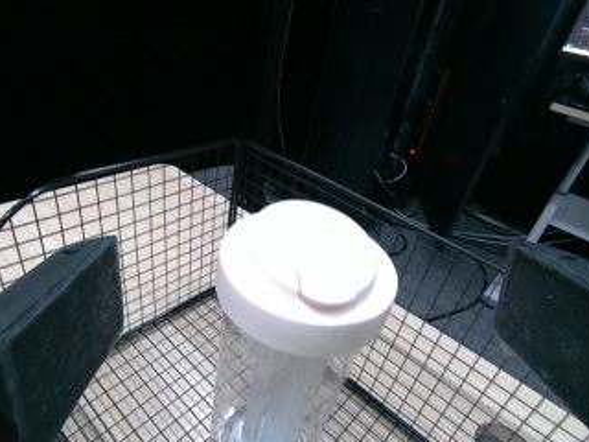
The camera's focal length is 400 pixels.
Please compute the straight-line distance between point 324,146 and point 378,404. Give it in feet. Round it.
5

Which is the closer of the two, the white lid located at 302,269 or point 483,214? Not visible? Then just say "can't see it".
white lid located at 302,269

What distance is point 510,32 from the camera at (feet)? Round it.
4

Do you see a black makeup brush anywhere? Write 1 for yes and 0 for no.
0

